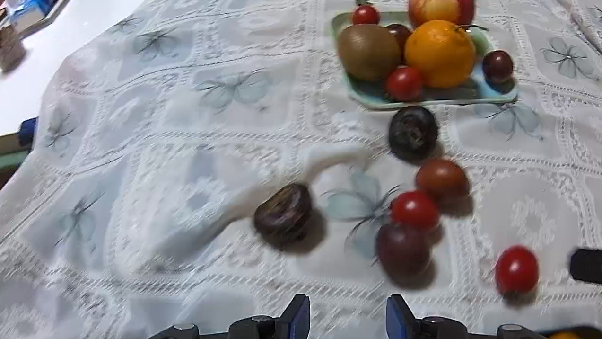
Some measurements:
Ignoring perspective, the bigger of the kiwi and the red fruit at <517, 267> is the kiwi.
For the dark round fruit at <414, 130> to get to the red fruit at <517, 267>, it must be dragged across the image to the right.
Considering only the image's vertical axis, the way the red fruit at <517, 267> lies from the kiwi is down.
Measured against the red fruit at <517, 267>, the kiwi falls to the left in the image.
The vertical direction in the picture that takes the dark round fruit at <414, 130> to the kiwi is up.
